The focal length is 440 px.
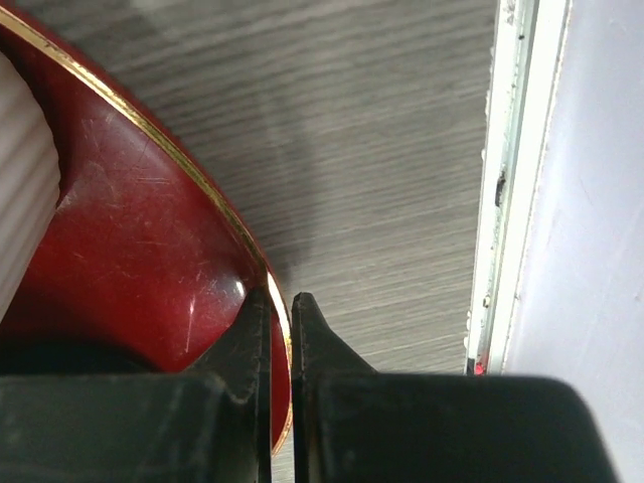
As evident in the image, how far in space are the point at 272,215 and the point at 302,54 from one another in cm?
4.9

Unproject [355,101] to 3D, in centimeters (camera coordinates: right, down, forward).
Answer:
(0.9, -3.8, 11.8)

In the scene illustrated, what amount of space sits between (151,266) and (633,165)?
0.536ft

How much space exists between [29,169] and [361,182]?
0.292ft

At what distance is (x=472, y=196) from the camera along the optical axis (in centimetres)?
14.5

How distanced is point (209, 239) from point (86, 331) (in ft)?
0.218

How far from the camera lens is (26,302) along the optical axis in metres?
0.146

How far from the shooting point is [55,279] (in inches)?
5.61

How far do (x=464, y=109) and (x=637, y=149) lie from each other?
6.5cm

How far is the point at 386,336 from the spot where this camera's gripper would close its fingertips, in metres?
0.058

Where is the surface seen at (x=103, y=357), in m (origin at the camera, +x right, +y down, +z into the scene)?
(-0.084, 0.045, 0.160)

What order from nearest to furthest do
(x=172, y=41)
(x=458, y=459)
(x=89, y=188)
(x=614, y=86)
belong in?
(x=458, y=459) < (x=172, y=41) < (x=89, y=188) < (x=614, y=86)

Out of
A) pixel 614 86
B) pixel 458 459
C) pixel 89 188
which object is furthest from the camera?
pixel 614 86

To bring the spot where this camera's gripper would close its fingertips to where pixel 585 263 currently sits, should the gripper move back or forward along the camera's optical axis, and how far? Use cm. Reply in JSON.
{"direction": "forward", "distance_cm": 4.0}

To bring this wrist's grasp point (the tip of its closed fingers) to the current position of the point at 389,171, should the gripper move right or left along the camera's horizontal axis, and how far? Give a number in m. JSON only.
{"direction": "right", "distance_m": 0.033}

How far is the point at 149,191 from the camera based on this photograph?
0.125 meters

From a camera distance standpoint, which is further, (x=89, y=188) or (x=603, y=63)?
(x=603, y=63)

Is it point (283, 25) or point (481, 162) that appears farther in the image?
point (481, 162)

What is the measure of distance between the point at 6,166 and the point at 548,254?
0.714 ft

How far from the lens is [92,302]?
15.0cm

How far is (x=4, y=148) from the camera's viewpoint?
8.9 centimetres

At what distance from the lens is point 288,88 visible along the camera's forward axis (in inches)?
4.43

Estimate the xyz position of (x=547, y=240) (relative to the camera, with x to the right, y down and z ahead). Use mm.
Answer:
(107, 0, 213)

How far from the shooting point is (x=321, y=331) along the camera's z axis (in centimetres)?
10.3

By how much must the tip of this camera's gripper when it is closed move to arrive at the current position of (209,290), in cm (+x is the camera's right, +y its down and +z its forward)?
(-2.6, -0.3, 0.1)

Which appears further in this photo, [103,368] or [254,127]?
[103,368]

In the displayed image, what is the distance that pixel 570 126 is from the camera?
17.5 centimetres
